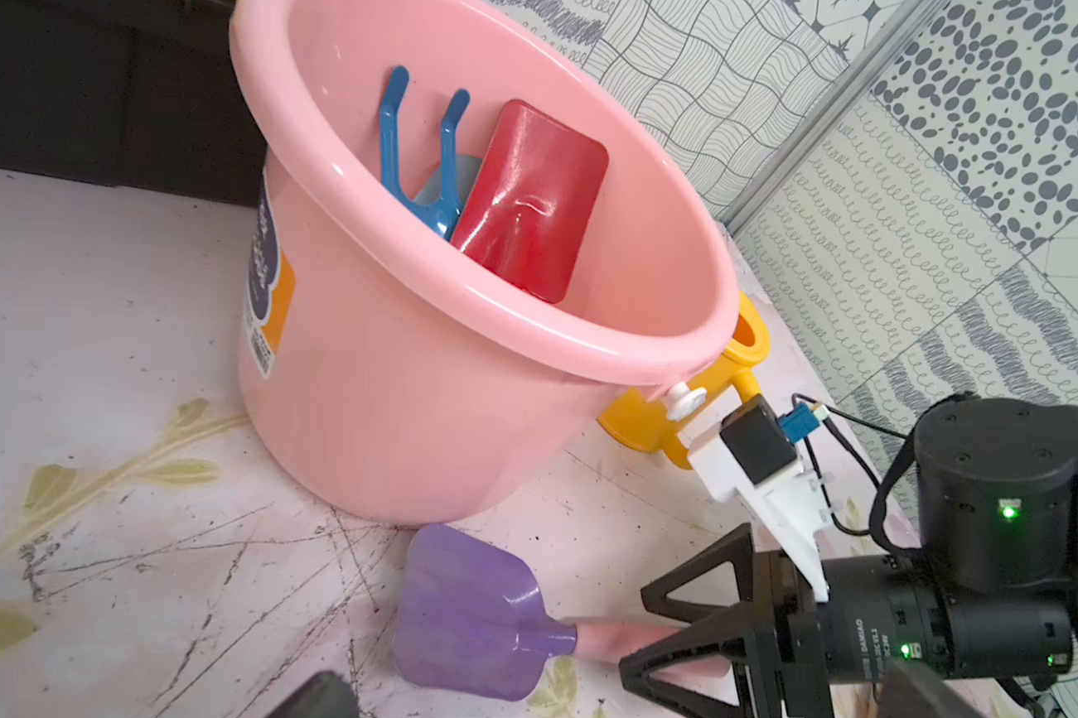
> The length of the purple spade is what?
9.2 centimetres
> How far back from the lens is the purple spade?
26.6 centimetres
